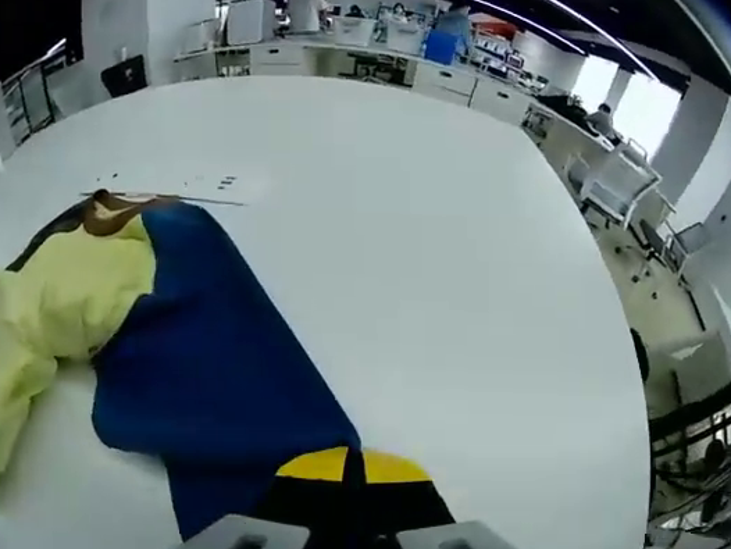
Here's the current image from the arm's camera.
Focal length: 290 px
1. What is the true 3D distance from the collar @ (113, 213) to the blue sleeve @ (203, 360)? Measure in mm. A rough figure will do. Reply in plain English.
Looks like 225 millimeters.
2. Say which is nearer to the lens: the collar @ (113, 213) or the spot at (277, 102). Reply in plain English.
It looks like the collar @ (113, 213) is nearer.
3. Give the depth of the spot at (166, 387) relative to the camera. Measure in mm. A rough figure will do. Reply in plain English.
Depth: 119 millimeters.
